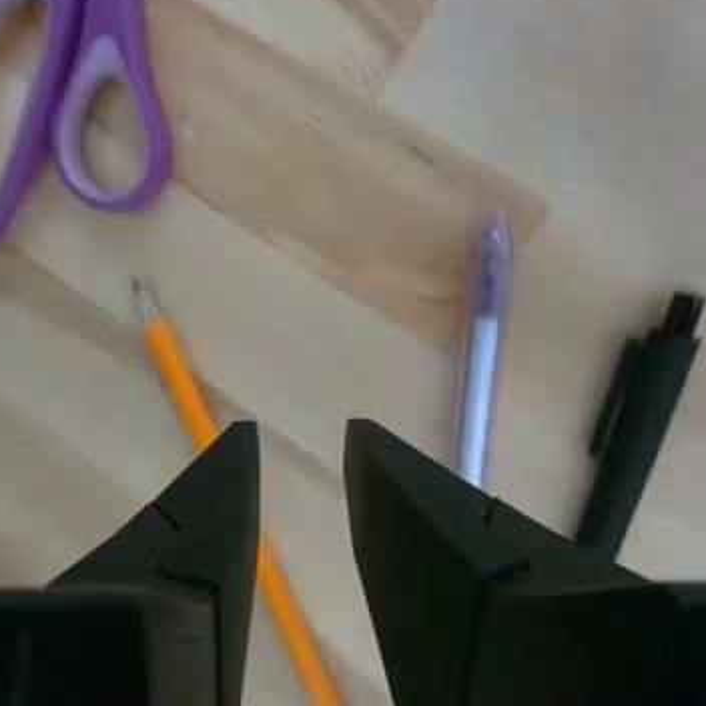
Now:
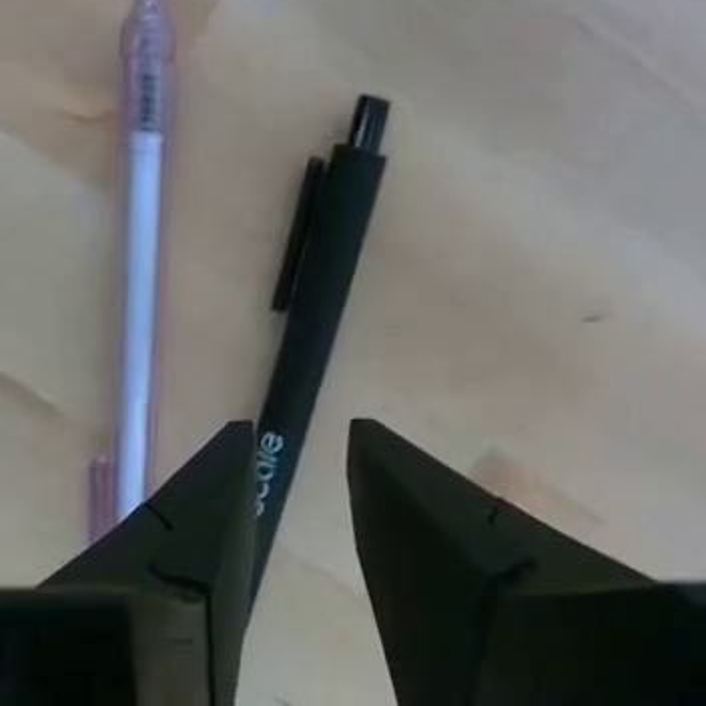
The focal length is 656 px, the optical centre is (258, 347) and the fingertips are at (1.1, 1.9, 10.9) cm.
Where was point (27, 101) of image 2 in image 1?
[390, 287]
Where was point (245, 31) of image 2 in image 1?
[574, 240]
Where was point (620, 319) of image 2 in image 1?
out of view
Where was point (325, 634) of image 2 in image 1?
out of view
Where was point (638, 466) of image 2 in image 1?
out of view
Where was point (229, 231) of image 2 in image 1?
[551, 392]
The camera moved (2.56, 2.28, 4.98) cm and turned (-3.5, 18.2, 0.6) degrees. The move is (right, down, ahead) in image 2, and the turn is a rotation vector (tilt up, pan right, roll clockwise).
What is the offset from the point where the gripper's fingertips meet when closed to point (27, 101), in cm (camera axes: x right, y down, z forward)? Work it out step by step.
Same point in image 1: (390, 287)
Lens distortion: small
Without the rotation = (390, 287) rotated by (3.5, -18.2, -0.6) degrees = (179, 247)
Disparity in x = 179 - 27 = 152 px
Pixels from centre = 179 - 258 = -79 px
Depth = (focal length * move right - pixels from centre * move ahead) / disparity = (656 * 2.56 - (-79) * 4.98) / 152 = (1679.36 - (-393.42)) / 152 = 2072.78 / 152 = 13.6 cm
Right of the camera = (x - centre x) * depth / focal length = (27 - 258) * 13.6 / 656 = -4.8 cm
Down from the camera = (y - centre y) * depth / focal length = (101 - 347) * 13.6 / 656 = -5.1 cm
From the fingertips = (right, down, depth) - fingertips = (-4.8, -5.1, 13.6) - (1.1, 1.9, 10.9) = (-5.9, -7.0, 2.7) cm
Would the fingertips close on that exact spot? no
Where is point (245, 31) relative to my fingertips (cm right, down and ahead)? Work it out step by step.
Same point in image 1: (574, 240)
Lens distortion: small
Without the rotation = (574, 240) rotated by (3.5, -18.2, -0.6) degrees = (345, 208)
Disparity in y = 208 - 31 = 177 px
Pixels from centre = 208 - 347 = -139 px
Depth = (focal length * move down - pixels from centre * move ahead) / disparity = (656 * 2.28 - (-139) * 4.98) / 177 = (1495.68 - (-692.22)) / 177 = 2187.9 / 177 = 12.4 cm
Right of the camera = (x - centre x) * depth / focal length = (245 - 258) * 12.4 / 656 = -0.2 cm
Down from the camera = (y - centre y) * depth / focal length = (31 - 347) * 12.4 / 656 = -6.0 cm
From the fingertips = (right, down, depth) - fingertips = (-0.2, -6.0, 12.4) - (1.1, 1.9, 10.9) = (-1.3, -7.9, 1.5) cm
Would the fingertips close on that exact spot? no
